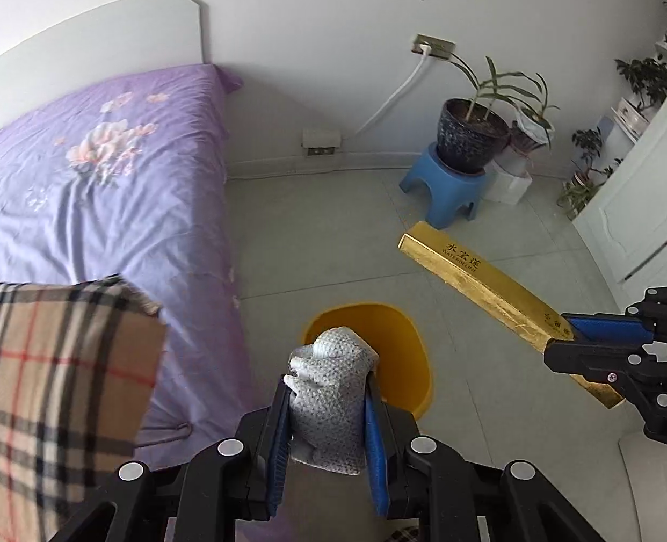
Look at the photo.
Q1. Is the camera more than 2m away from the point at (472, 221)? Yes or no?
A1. No.

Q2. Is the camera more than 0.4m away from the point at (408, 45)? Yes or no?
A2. Yes.

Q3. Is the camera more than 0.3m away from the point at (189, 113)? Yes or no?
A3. Yes.

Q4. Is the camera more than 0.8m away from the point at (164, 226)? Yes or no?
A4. No.

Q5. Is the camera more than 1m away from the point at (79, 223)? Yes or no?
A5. No.

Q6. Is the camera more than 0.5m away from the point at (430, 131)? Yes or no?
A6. Yes.

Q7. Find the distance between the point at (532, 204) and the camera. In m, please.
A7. 1.429

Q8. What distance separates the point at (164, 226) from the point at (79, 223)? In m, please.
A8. 0.206

